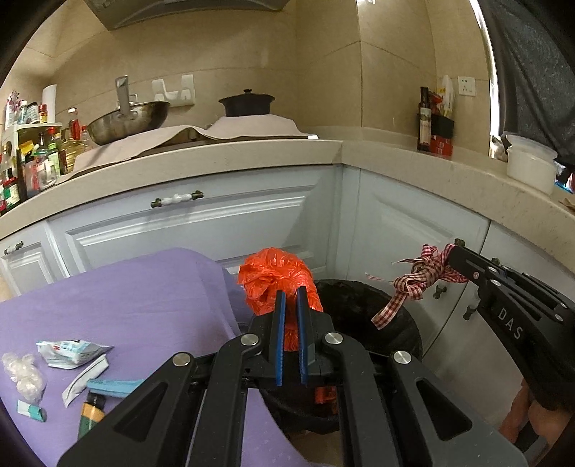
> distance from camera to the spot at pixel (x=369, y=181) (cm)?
49.0 cm
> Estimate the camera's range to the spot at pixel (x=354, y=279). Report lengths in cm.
62.5 cm
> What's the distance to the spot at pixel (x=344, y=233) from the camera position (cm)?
63.2 cm
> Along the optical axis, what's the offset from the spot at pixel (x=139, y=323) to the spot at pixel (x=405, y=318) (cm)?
10.6 cm
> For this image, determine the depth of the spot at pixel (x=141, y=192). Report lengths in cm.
38.9 cm
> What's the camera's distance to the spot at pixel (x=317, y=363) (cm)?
6.8 cm
